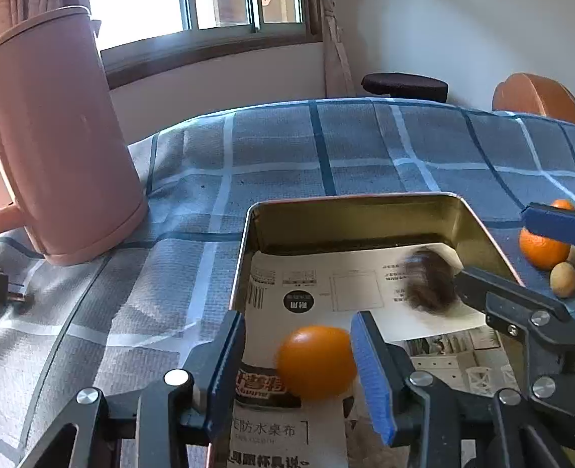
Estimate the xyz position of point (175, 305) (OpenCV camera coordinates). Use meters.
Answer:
(-0.076, 0.048, 0.197)

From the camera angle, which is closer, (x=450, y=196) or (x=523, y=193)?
(x=450, y=196)

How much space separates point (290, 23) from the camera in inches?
70.12

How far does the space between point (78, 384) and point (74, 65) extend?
24.6 cm

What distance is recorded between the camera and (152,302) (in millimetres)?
200

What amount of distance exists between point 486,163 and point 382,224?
217mm

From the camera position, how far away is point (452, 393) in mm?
66

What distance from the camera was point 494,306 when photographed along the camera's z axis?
96 millimetres

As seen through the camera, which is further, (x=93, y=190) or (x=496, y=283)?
(x=93, y=190)

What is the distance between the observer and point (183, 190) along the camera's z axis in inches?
12.52

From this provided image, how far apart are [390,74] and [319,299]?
94.14 inches

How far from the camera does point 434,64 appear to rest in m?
2.005

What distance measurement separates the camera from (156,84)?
1.032 metres

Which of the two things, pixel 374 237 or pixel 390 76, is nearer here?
pixel 374 237

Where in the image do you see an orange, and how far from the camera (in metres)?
(316,363), 0.129 metres

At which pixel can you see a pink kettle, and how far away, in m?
(41,144), 0.191 m

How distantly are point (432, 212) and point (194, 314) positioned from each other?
0.179 meters

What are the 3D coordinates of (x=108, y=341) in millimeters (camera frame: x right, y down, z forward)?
(-120, 71, 172)

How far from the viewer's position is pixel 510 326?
86 millimetres

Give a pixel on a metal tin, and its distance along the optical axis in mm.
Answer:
[353, 199], 205 mm

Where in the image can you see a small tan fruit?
(564,280)
